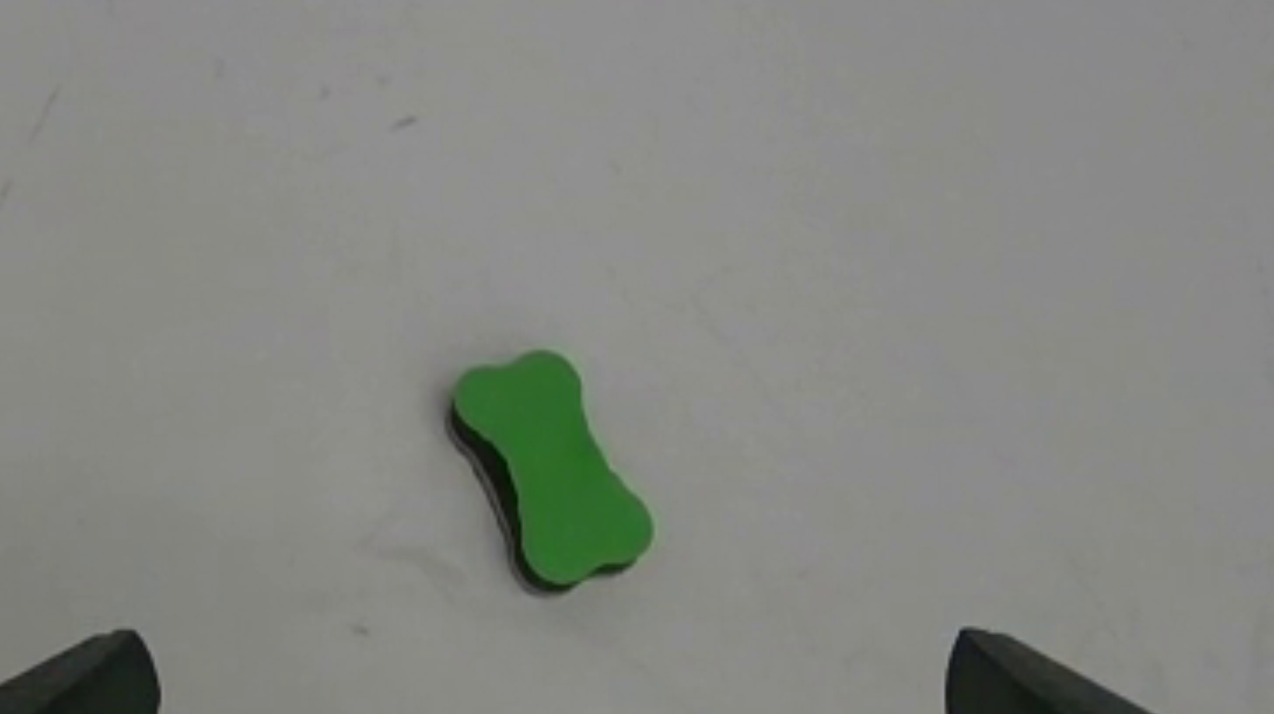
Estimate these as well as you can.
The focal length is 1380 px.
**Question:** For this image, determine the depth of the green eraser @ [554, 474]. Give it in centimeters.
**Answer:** 40.9 centimeters.

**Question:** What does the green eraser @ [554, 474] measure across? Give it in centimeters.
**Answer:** 3.6 centimeters or so.

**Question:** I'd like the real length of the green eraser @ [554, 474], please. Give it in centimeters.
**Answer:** Maybe 7.1 centimeters.

